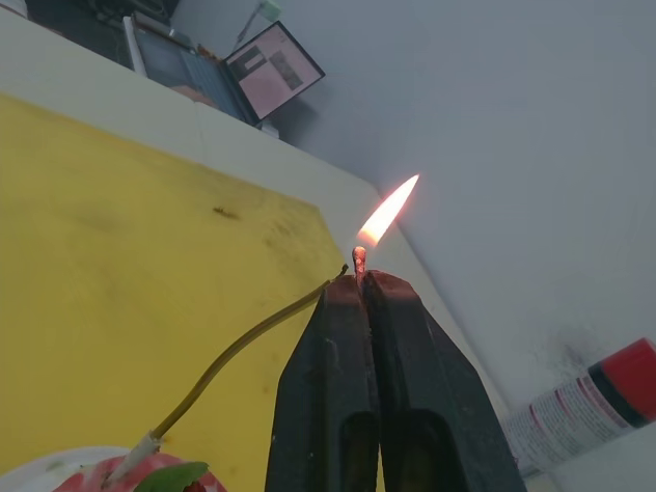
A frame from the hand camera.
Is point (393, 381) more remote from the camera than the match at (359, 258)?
No

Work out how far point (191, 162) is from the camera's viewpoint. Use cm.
44.3 centimeters

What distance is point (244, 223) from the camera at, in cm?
42.4 centimeters

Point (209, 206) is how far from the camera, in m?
0.407 meters

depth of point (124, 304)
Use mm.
266 millimeters

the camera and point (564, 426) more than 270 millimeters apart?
Yes

